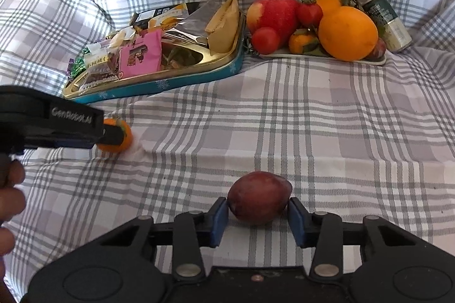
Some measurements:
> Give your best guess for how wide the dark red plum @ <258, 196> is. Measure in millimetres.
33 millimetres wide.
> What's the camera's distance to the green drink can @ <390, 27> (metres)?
The depth is 0.295 metres.
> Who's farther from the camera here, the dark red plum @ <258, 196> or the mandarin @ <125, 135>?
I'd go with the mandarin.
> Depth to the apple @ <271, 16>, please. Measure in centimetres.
I'd say 26.1 centimetres.
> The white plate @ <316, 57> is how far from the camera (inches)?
About 10.6 inches from the camera.
